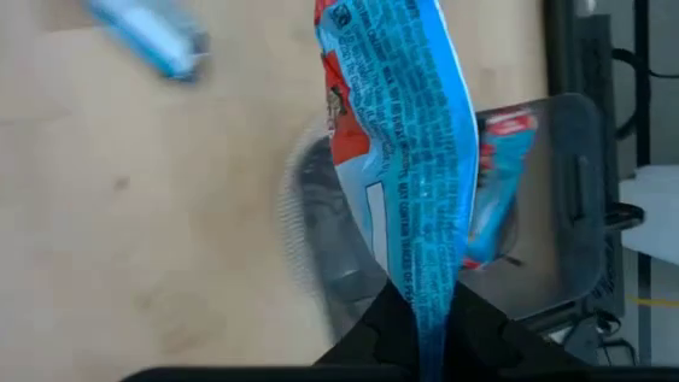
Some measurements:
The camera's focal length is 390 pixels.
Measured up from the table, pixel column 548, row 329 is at 2.1 cm.
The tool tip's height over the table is 19.5 cm.
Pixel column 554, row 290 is 4.3 cm above the table.
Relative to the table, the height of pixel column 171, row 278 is 0.0 cm.
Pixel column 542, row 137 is 5.0 cm above the table.
